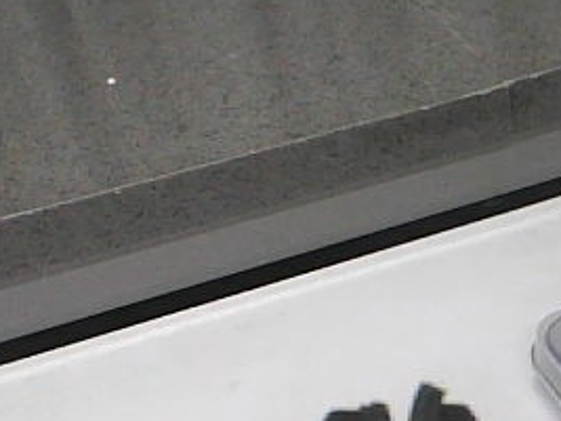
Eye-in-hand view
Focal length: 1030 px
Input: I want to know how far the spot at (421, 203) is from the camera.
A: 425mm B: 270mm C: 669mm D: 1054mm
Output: C
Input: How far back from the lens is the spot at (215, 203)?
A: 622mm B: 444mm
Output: A
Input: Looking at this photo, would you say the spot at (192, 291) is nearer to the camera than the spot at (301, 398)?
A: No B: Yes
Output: A
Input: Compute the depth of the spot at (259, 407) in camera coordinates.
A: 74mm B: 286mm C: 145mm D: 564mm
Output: D
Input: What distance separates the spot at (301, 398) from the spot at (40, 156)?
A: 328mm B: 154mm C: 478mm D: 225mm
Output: D
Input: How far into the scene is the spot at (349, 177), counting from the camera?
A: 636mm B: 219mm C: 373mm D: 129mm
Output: A
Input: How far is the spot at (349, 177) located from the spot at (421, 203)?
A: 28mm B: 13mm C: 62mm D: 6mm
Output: C
